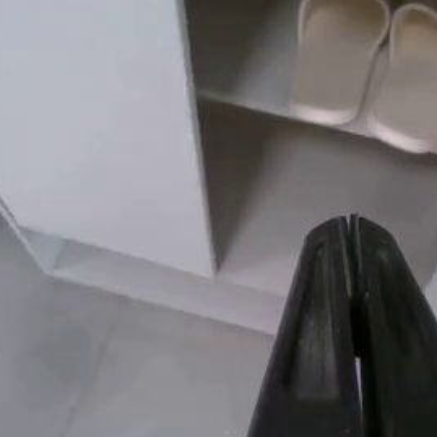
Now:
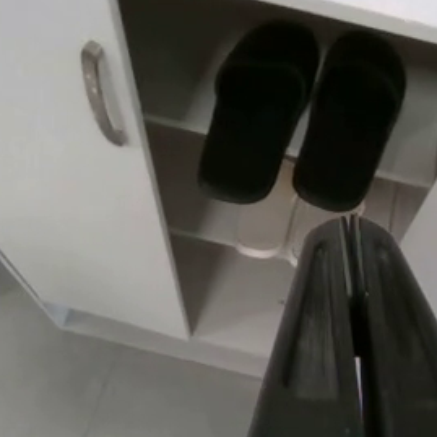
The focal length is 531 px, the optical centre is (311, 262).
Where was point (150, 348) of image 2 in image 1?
[158, 301]
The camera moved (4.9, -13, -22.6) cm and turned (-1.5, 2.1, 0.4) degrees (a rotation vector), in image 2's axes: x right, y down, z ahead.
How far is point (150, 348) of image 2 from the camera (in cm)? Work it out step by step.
Match in image 1: (158, 301)
Lens distortion: small
With the camera's turn undone = (158, 301) rotated by (1.5, -2.1, -0.4) degrees = (137, 289)
Shift in y = 289 - 348 = -59 px
Pixels from centre = 289 - 262 = 27 px
Depth = (focal length × move down - pixels from centre × move ahead) / shift = (531 × (-13) - 27 × (-22.6)) / (-59) = (-6903 - (-610.2)) / (-59) = -6292.8 / (-59) = 106.7 cm
